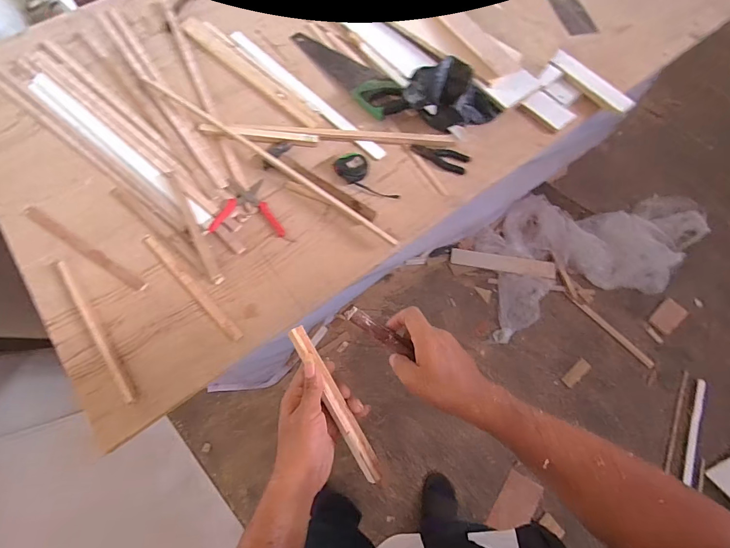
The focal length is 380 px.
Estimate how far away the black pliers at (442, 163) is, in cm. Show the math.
Edges: (412, 145), (466, 163)
True size parallel to the image plane ~ 14.0 cm
Size in the image = sqrt((466 - 412)**2 + (163 - 145)**2) = 57 px
Distance from the camera = focal length * true size / size in the image = 380 * 14.0 / 57 = 93.3 cm
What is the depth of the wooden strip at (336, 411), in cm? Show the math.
Edges: (294, 328), (379, 481)
True size parallel to the image plane ~ 21.5 cm
Size in the image = sqrt((379 - 294)**2 + (481 - 328)**2) = 175 px
Distance from the camera = focal length * true size / size in the image = 380 * 21.5 / 175 = 46.7 cm
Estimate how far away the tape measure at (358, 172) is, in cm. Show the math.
Edges: (352, 153), (394, 199)
True size parallel to the image plane ~ 14.7 cm
Size in the image = sqrt((394 - 352)**2 + (199 - 153)**2) = 62 px
Distance from the camera = focal length * true size / size in the image = 380 * 14.7 / 62 = 90.1 cm
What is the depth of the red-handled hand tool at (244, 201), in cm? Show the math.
Edges: (205, 230), (285, 230)
True size parallel to the image plane ~ 18.1 cm
Size in the image = 285 - 205 = 80 px
Distance from the camera = focal length * true size / size in the image = 380 * 18.1 / 80 = 86.0 cm
